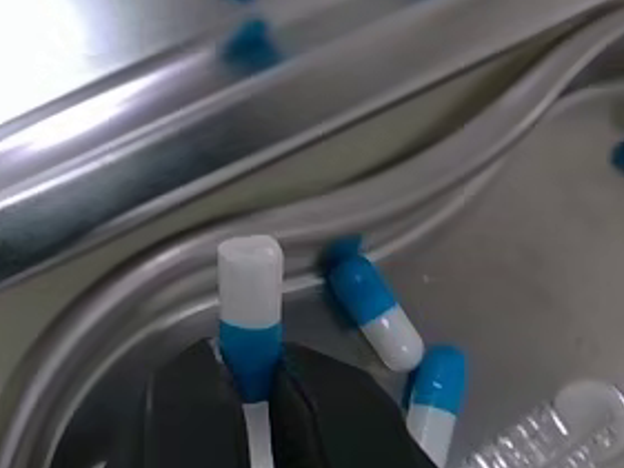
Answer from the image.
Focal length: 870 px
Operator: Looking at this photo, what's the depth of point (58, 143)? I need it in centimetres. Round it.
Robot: 14
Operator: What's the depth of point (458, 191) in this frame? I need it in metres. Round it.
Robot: 0.15
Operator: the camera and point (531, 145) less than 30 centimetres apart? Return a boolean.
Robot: True
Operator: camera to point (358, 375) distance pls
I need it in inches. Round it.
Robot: 3
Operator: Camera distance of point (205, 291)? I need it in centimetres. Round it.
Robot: 13
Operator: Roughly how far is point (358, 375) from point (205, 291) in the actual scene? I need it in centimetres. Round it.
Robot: 5
